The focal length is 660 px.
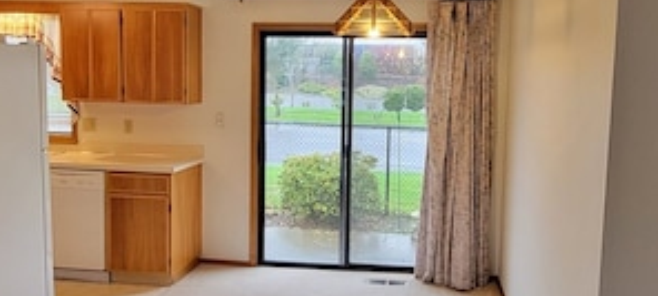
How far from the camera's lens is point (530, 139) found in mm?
3779

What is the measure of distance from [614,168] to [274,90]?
3.51 m

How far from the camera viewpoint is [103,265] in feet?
16.1

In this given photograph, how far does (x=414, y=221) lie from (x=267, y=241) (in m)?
1.22

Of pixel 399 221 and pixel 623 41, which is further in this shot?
pixel 399 221

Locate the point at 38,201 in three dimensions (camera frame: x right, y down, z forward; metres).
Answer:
(-1.46, 0.27, 3.38)

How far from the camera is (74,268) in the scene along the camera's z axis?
16.3 ft

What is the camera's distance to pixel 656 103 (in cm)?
208

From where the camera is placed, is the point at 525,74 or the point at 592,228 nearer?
the point at 592,228

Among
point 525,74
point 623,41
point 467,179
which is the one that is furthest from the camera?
point 467,179

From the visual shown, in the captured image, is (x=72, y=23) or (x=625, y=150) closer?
(x=625, y=150)

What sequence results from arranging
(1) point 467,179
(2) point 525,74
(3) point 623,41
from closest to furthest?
(3) point 623,41
(2) point 525,74
(1) point 467,179

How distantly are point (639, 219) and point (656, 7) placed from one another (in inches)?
26.7

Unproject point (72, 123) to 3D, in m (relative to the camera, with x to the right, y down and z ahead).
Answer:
(-2.10, -0.20, 5.50)

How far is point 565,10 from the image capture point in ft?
9.47

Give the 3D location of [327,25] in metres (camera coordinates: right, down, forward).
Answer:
(0.00, -0.94, 5.07)

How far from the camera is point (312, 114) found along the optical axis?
207 inches

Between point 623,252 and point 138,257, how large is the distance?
3630 mm

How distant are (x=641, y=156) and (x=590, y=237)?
360 mm

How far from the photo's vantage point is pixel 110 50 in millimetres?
5091

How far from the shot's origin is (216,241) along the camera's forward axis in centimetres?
544

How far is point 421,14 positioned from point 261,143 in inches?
63.6

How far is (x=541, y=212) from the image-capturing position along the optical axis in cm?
331
